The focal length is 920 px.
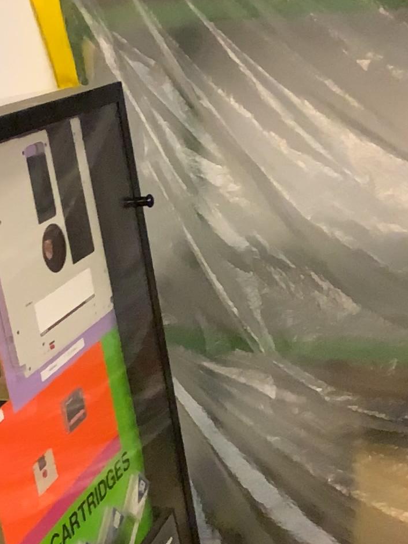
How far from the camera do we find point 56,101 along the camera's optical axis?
139 cm

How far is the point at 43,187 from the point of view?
1455mm

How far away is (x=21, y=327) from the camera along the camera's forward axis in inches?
54.6

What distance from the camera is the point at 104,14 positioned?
5.75ft

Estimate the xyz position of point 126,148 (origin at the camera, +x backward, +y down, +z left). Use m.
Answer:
(-1.64, -0.22, 0.14)

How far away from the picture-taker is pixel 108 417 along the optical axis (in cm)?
169

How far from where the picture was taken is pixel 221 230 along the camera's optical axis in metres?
1.83

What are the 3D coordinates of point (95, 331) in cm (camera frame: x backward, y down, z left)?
(-162, 10, 19)

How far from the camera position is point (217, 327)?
191cm

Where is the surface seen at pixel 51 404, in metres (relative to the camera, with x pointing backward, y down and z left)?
(-1.48, 0.21, 0.24)

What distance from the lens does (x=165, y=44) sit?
1.72 meters

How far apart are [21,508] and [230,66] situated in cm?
86

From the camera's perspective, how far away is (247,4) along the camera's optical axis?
5.46 feet
